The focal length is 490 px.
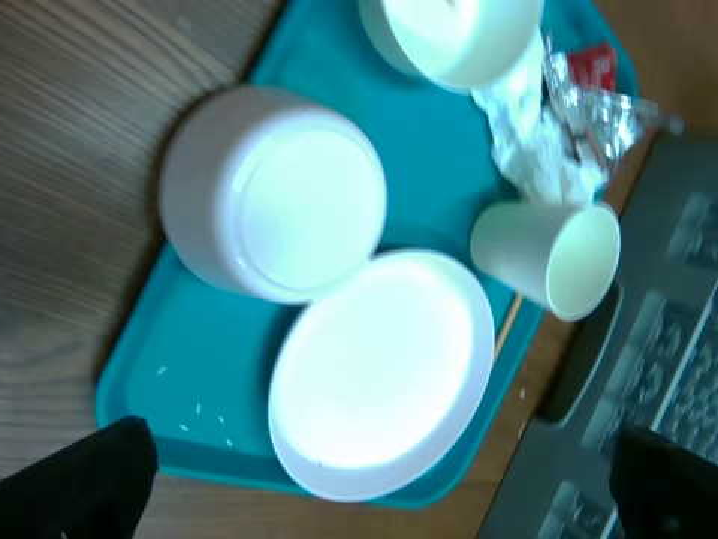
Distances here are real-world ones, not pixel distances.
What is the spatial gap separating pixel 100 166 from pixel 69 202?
0.023m

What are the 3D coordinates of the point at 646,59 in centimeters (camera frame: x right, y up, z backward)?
(26.6, 19.4, -43.2)

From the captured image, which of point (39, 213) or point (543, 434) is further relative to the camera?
point (543, 434)

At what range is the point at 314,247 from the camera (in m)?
0.241

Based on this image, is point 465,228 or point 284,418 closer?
point 284,418

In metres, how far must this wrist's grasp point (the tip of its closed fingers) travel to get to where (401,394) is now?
0.284

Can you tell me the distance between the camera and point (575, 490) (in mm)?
420

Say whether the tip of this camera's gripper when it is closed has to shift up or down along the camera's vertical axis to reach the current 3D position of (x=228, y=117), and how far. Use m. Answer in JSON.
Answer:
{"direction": "up", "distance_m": 0.103}

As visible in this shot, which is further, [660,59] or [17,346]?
[660,59]

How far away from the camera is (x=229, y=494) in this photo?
0.323 meters

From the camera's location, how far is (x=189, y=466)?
11.35 inches

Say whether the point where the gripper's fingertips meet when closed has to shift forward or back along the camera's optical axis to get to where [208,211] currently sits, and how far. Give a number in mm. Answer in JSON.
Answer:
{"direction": "forward", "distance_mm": 119}

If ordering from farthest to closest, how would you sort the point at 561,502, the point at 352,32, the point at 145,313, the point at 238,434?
the point at 561,502 > the point at 238,434 > the point at 352,32 > the point at 145,313

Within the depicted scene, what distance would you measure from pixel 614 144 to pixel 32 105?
0.374m

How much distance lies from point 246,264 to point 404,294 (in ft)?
0.496

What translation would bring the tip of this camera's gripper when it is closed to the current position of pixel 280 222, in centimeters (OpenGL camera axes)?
(-4.0, 5.6, -13.2)

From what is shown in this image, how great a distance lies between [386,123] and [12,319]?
22.8 cm

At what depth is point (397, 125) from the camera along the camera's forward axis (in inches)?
12.37

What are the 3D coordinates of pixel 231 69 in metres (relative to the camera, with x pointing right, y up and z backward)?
(-0.067, 0.106, -0.260)

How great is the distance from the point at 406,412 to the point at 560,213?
0.189 meters

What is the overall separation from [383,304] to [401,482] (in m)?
0.141

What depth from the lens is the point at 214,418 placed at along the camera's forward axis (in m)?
0.300

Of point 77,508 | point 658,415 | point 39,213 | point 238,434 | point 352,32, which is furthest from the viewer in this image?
point 658,415

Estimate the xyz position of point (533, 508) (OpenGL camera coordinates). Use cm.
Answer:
(16.3, -22.3, -44.2)

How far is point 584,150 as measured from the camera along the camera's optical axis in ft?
1.202

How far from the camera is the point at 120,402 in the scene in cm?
26.5

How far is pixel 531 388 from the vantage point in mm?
462
